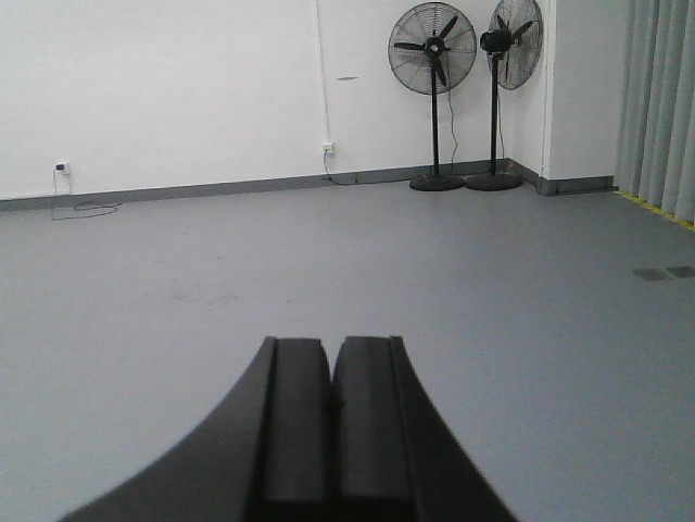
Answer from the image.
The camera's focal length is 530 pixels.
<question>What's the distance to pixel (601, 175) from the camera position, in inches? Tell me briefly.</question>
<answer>Pixel (601, 175) sits 135 in from the camera.</answer>
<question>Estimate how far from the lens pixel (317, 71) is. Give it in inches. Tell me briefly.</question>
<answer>Measured from the camera, pixel (317, 71) is 154 in away.</answer>
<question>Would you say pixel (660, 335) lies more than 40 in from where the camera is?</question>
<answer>yes</answer>
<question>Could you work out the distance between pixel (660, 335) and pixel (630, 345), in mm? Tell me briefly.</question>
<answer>The real-world distance between pixel (660, 335) and pixel (630, 345) is approximately 128 mm.</answer>
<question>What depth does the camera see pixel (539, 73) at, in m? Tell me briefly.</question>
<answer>The depth of pixel (539, 73) is 3.41 m.</answer>
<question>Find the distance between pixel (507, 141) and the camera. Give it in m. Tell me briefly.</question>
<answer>The range from the camera to pixel (507, 141) is 4.07 m.</answer>
